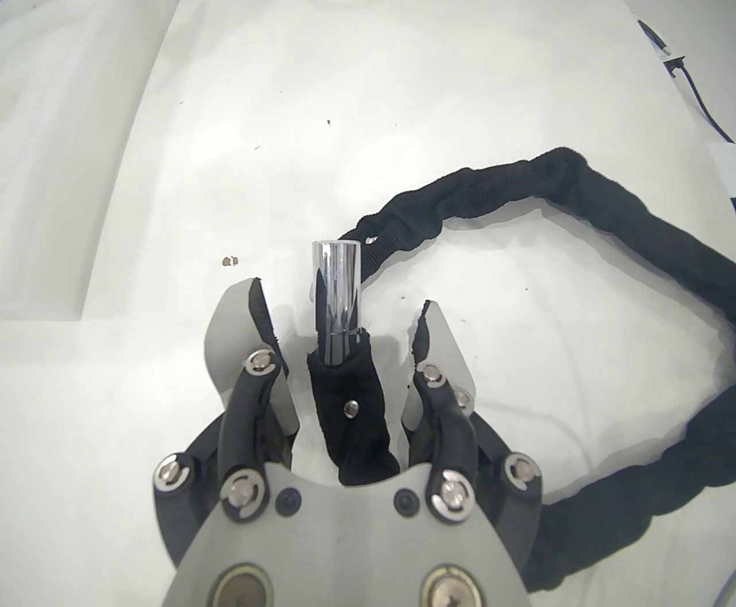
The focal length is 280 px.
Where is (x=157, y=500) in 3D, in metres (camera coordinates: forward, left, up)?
(0.062, 0.047, -0.046)

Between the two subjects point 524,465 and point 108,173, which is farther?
point 108,173

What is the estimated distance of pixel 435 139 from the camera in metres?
0.15

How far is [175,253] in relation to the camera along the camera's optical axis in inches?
6.09

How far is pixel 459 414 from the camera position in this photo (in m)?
0.08

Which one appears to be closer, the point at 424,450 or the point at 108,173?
the point at 424,450

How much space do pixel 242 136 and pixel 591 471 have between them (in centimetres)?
25.6

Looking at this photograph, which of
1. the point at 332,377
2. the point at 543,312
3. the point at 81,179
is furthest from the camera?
the point at 81,179

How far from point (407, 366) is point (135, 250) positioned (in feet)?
0.55

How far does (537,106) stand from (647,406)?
6.73 inches

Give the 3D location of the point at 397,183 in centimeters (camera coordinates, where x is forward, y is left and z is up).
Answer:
(15.1, -2.5, 6.9)

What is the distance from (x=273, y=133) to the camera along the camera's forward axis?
0.17m

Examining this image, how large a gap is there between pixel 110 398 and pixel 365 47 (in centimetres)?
26.6

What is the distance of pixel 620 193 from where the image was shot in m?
0.12

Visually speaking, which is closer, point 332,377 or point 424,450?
point 424,450

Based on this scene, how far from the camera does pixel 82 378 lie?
0.14m

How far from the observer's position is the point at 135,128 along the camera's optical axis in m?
0.18

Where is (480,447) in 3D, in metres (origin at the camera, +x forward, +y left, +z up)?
(0.075, -0.035, -0.038)

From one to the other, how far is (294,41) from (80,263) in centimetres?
20.7

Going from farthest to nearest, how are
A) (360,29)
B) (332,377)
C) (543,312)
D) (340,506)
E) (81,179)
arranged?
1. (360,29)
2. (81,179)
3. (543,312)
4. (332,377)
5. (340,506)

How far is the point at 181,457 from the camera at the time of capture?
6.9cm

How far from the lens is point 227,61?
187mm

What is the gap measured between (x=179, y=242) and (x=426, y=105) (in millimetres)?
168
